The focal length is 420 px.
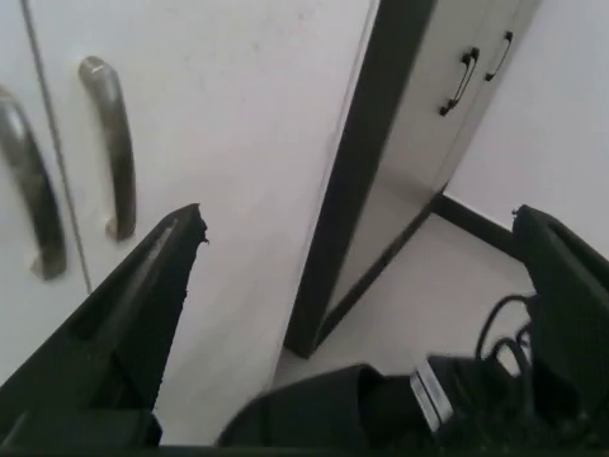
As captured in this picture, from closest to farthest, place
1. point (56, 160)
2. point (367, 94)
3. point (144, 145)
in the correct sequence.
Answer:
point (56, 160) < point (144, 145) < point (367, 94)

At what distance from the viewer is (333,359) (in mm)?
1034

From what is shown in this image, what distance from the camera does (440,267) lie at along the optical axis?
134.8 cm

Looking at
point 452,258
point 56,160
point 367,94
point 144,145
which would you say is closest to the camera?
point 56,160

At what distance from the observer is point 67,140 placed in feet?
0.57

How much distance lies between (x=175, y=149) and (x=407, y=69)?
0.41m

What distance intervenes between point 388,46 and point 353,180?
0.670ft

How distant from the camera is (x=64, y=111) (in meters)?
0.17

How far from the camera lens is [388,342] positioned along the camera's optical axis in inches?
44.06

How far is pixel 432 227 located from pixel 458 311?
0.34 m

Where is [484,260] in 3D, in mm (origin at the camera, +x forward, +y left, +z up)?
(1368, -609, -110)

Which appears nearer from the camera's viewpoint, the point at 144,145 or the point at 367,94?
the point at 144,145

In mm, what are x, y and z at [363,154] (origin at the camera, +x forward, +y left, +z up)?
(629, -90, 113)

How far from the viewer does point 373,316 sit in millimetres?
1174

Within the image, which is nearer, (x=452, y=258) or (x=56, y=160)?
(x=56, y=160)

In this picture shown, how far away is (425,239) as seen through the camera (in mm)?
1431

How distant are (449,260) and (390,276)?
22.9cm

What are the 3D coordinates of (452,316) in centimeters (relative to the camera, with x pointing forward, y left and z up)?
(123.6, -45.2, -27.0)

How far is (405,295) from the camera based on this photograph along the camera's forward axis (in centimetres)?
126.1

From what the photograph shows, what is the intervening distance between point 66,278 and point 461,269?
1.31 m

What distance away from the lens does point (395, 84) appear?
0.56 meters

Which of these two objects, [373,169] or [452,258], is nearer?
[373,169]

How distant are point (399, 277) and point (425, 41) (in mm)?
891
